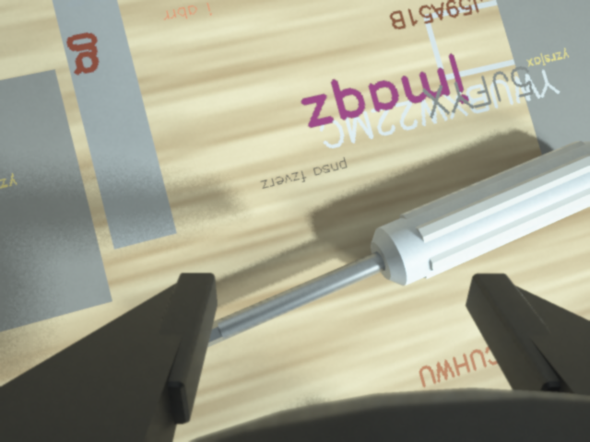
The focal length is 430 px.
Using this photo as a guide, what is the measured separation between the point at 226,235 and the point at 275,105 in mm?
40

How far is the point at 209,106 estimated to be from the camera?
0.12 meters

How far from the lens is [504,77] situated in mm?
135

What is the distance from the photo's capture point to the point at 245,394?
0.389 ft

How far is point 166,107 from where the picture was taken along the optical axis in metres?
0.12

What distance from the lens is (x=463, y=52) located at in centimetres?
13.4

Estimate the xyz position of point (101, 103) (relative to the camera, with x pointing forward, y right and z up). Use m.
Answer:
(0.120, -0.054, 0.033)

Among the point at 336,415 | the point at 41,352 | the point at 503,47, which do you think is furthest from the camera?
the point at 503,47

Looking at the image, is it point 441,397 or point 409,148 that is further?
point 409,148

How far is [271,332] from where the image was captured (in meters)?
0.12

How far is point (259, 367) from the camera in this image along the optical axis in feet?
0.39

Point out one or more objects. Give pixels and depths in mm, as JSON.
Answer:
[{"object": "screwdriver", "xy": [445, 232], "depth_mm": 110}]

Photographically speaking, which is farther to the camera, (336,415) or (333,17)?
(333,17)

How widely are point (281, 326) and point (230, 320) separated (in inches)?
0.72

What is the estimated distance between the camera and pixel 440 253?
11.0 centimetres

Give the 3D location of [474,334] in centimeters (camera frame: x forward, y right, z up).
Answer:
(12.7, 5.3, -3.4)

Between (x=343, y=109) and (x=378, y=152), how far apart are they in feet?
0.05

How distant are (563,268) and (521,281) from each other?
1.5cm
